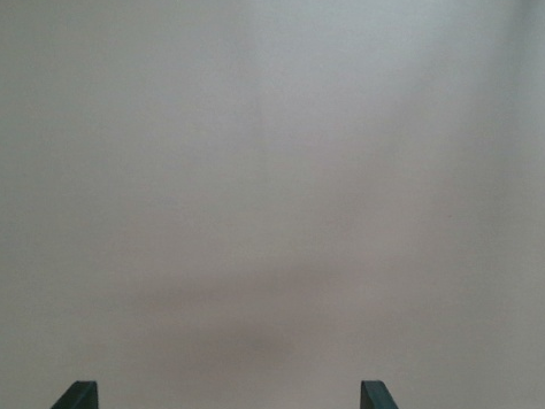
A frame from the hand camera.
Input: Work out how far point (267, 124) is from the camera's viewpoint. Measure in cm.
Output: I'd say 58.4 cm.
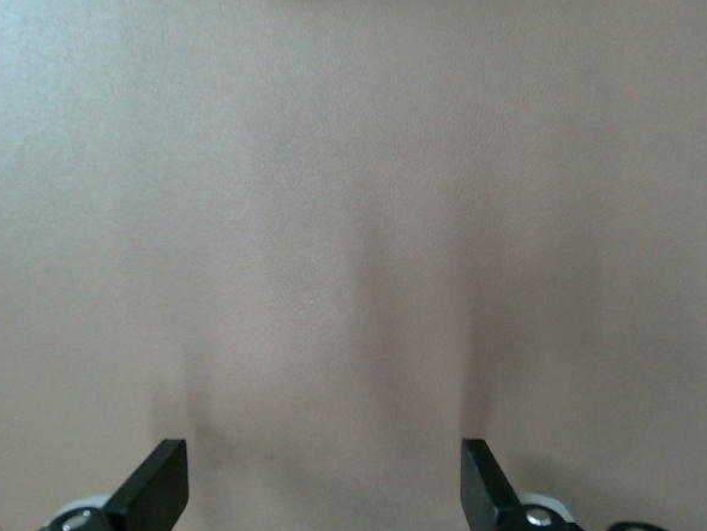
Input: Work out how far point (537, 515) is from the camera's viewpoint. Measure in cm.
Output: I'd say 10.2 cm.
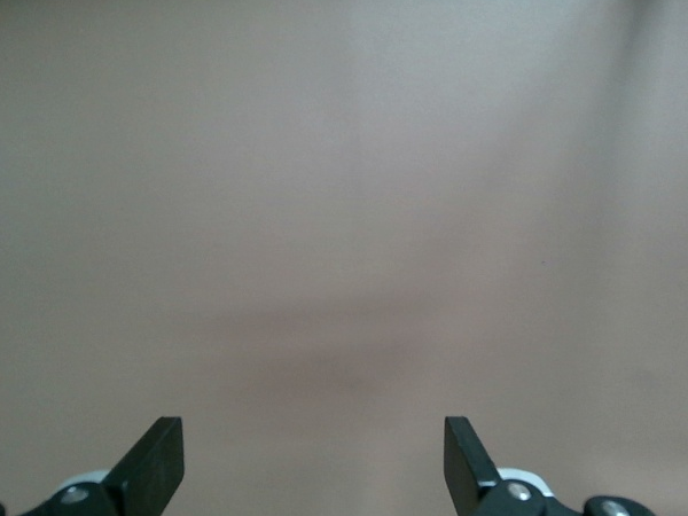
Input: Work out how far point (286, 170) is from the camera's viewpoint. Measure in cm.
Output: I'd say 57.9 cm.
